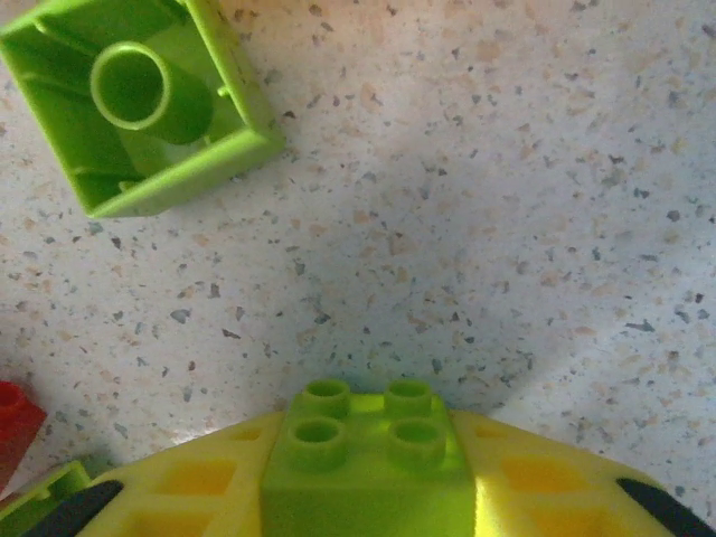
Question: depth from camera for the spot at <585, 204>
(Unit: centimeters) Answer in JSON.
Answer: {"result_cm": 8.6}

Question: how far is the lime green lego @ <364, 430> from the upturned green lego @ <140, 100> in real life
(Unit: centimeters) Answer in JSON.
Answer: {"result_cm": 7.1}

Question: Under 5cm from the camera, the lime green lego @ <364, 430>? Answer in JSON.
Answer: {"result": false}

